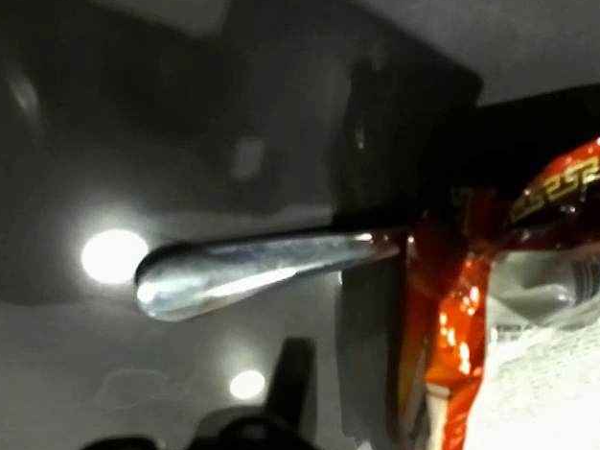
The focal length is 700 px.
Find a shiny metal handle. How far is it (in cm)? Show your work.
Location: (262, 270)
Edge pixels: (134, 294), (367, 230)
Size in pixels = sqrt((367 - 134)**2 + (294 - 230)**2) = 242 px
True size ~ 6.0 cm
Depth = focal length * true size / size in pixels = 700 * 6.0 / 242 = 17.4 cm
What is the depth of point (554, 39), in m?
0.168
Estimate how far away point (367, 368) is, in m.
0.228
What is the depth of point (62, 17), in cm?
12.6
